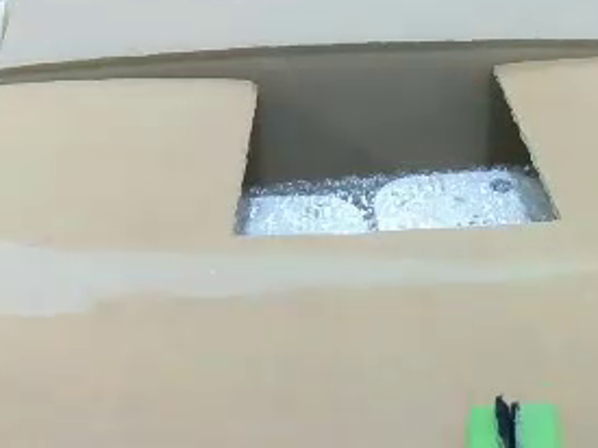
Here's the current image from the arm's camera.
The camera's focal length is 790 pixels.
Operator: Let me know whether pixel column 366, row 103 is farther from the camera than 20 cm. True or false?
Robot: True.
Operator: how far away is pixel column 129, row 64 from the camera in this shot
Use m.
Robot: 0.333
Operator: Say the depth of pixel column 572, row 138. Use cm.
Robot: 26.6
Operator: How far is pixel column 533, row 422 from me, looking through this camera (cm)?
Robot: 12.8
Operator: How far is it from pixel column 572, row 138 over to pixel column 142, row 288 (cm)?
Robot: 15.9
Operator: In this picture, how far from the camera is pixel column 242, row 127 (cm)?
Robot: 29.1
